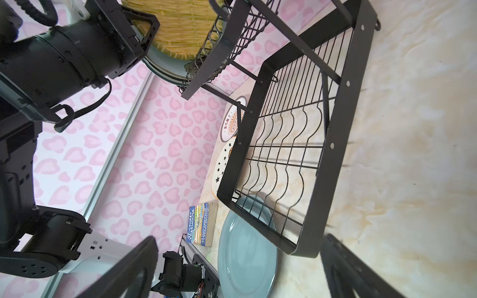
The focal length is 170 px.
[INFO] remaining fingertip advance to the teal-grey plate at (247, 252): 18.4 centimetres.
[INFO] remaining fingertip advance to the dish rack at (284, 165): 25.8 centimetres.
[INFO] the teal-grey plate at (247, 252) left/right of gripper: Right.
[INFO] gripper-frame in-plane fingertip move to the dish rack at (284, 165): 10.9 centimetres to the right, then 11.0 centimetres down.
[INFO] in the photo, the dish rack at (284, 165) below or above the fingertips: Above.
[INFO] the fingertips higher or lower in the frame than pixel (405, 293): Higher.
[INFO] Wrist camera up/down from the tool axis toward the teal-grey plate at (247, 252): Down.
